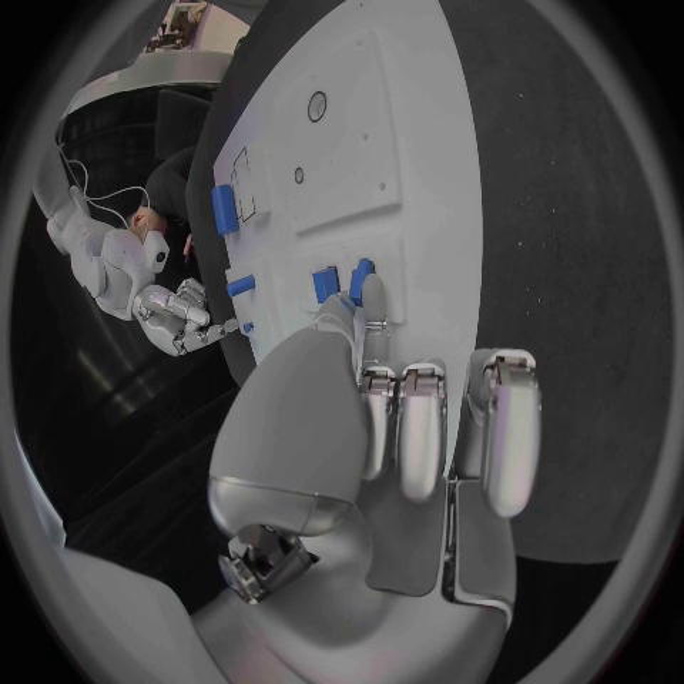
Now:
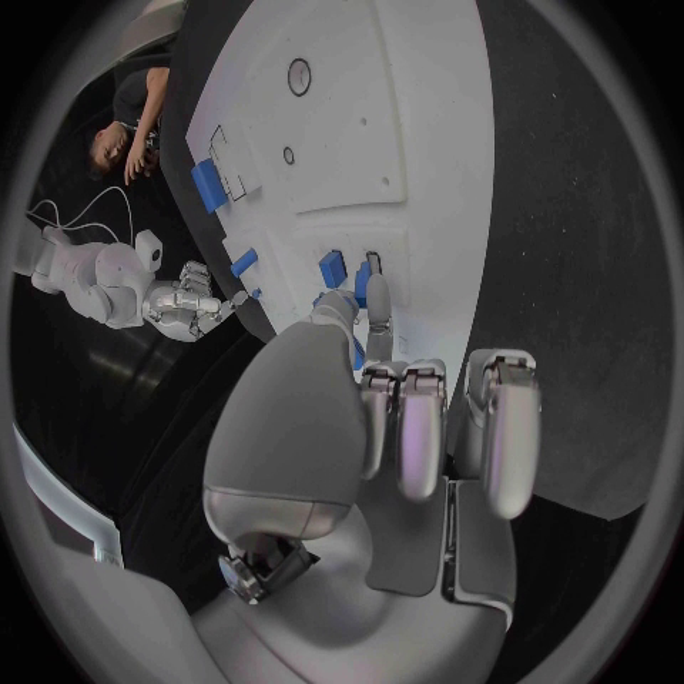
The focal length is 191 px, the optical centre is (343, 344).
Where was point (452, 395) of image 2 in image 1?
[454, 442]
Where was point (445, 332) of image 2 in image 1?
[444, 354]
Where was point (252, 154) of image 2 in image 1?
[268, 179]
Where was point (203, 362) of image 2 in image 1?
[185, 405]
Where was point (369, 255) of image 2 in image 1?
[365, 261]
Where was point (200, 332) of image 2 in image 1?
[183, 349]
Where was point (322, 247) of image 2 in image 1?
[318, 264]
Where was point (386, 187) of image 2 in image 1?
[383, 192]
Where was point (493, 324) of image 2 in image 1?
[498, 333]
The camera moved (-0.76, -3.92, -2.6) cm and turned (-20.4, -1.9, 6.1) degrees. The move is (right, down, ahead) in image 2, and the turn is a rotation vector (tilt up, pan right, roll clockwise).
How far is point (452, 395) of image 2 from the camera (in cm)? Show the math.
In image 1: (454, 442)
Lens distortion: too large to triangulate
Depth ≈ 18.3 cm
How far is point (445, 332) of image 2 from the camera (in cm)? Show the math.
In image 1: (444, 354)
Lens distortion: too large to triangulate
Depth ≈ 14.6 cm
